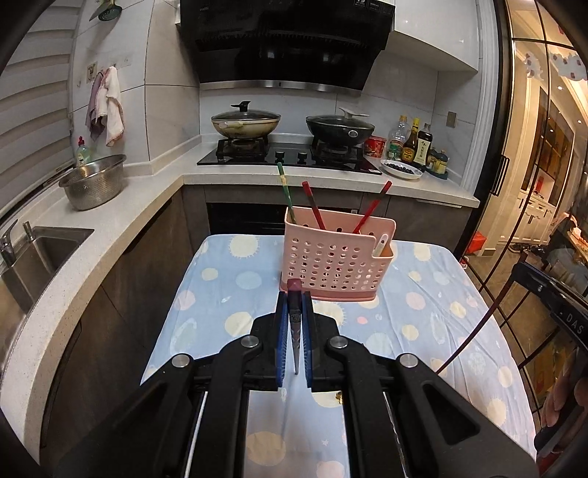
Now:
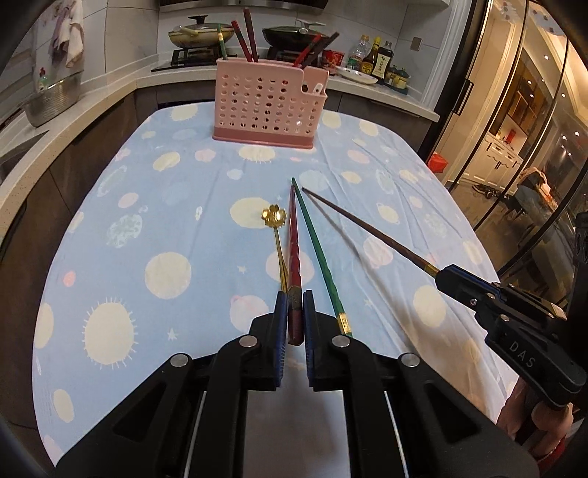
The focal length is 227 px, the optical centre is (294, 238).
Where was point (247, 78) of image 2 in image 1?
[318, 244]
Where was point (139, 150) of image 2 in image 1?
[204, 298]
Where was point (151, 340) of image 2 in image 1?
out of view
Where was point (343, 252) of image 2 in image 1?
hidden
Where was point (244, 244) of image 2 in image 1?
[326, 422]
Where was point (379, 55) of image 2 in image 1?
[420, 140]
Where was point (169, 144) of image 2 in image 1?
[237, 296]
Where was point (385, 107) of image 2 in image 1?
[430, 203]
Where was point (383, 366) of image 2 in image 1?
on the gripper
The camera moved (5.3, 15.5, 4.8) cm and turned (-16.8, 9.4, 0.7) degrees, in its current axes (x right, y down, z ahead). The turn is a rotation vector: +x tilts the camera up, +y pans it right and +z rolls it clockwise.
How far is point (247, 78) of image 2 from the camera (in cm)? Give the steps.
Same point in image 1: (318, 244)
Lens distortion: too large to triangulate
Depth by eye ≈ 27.6 cm
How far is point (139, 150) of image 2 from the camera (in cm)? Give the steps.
Same point in image 1: (204, 298)
Lens distortion: too large to triangulate
Depth by eye ≈ 30.4 cm
